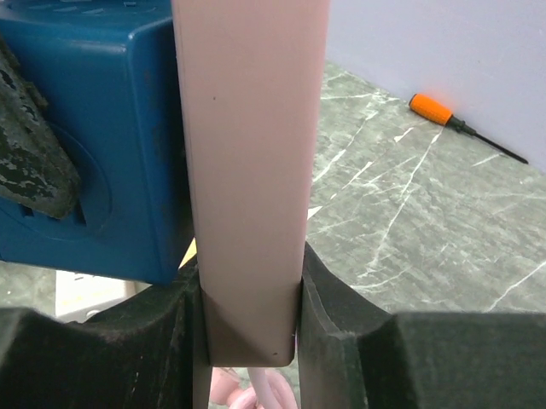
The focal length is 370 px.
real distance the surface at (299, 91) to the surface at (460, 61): 53.7 centimetres
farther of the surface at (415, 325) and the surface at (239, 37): the surface at (239, 37)
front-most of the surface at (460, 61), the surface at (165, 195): the surface at (165, 195)
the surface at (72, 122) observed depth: 6.9 centimetres
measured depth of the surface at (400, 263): 41.0 centimetres
